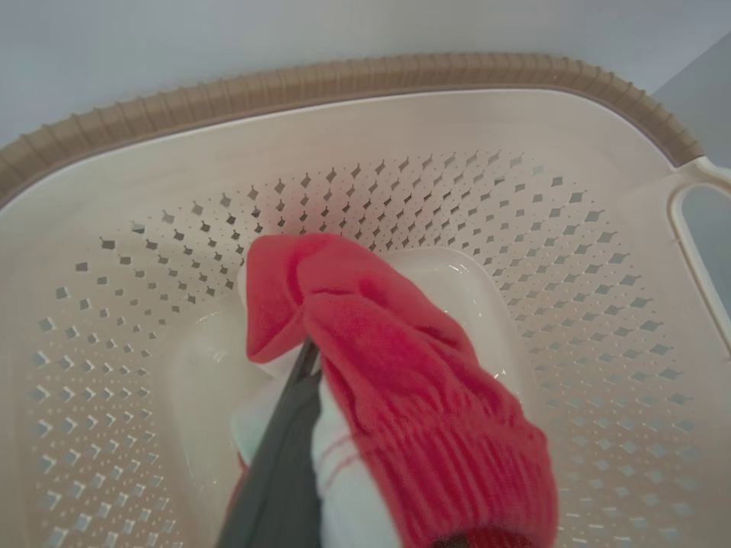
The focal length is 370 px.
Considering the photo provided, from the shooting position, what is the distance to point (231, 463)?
8.70 inches

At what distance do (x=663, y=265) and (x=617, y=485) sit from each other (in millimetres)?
111

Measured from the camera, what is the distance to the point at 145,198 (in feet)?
0.55

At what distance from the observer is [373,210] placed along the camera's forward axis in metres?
0.23

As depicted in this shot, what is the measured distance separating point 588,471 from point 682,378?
0.07 metres

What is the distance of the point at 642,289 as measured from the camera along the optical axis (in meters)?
0.19

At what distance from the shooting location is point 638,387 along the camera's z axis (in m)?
0.19

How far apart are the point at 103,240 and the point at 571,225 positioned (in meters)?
0.24

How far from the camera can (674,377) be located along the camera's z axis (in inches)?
6.90

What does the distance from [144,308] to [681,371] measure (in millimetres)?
277

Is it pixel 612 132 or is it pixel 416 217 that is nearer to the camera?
pixel 612 132

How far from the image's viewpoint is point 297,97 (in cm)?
14.9

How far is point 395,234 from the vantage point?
10.41 inches

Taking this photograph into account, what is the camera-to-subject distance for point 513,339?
0.26m

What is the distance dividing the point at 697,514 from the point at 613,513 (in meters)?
0.04

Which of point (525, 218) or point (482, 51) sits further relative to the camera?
point (525, 218)

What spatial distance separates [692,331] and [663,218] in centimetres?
5.2

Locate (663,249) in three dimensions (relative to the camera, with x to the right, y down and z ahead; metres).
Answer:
(0.137, -0.011, 0.177)

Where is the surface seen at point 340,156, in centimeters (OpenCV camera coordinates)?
(-1.3, -5.8, 18.8)

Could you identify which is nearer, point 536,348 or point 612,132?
point 612,132

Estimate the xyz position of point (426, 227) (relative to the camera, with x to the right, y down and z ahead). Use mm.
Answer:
(42, -32, 263)
